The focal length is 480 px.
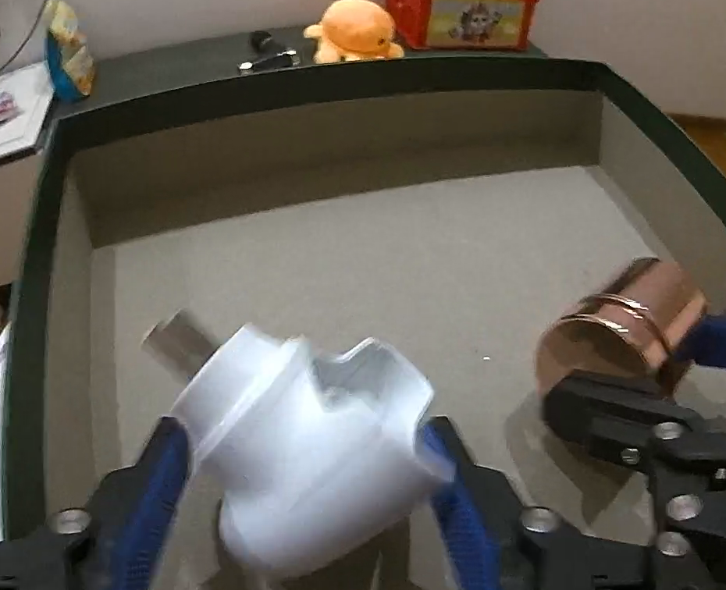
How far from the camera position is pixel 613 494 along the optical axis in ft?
0.466

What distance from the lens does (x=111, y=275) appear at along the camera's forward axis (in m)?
0.178

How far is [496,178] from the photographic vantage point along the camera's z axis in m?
0.232

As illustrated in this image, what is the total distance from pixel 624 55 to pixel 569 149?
5.247 feet

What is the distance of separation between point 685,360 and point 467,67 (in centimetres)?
15.1

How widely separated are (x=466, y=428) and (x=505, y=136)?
0.486ft

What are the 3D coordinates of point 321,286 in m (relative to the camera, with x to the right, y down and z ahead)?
(-0.016, -0.003, 0.184)

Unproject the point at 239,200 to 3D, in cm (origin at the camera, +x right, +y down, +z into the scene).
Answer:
(-5.3, -4.1, 20.2)

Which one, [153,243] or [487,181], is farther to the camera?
[487,181]

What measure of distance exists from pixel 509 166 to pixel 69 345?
8.54 inches

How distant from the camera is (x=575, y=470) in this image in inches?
5.78

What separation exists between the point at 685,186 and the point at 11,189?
38.18 inches

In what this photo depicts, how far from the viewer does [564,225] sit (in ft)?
0.712

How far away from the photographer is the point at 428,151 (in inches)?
8.77

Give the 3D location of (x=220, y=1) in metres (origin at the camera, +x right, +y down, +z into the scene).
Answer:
(-0.305, -0.679, 0.922)

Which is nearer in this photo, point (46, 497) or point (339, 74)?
point (46, 497)

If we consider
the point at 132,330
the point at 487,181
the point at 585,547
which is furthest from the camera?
the point at 487,181

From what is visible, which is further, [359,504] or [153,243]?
[153,243]

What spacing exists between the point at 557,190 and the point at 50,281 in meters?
0.232

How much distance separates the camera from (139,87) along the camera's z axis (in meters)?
0.820

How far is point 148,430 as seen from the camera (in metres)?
0.143

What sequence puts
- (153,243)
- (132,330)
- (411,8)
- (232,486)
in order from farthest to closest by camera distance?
(411,8) → (153,243) → (132,330) → (232,486)

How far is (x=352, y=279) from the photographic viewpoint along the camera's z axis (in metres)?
0.187
